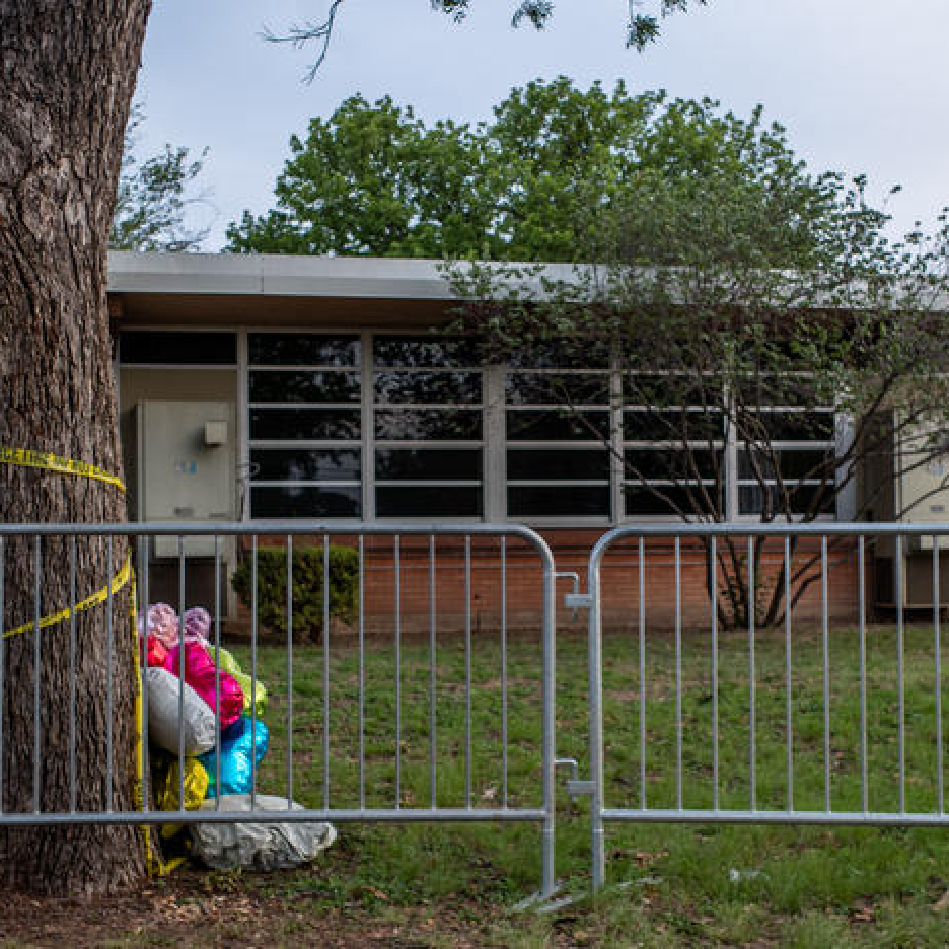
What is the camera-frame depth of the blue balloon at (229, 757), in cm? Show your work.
Edges: (206, 793), (270, 737)
Physical size across the view ~ 35.3 cm
Size in pixels = sqrt((270 - 206)**2 + (793 - 737)**2) = 85 px
Focal length ~ 1250 px
Distance = focal length * physical size / size in pixels = 1250 * 35.3 / 85 = 519.1 cm
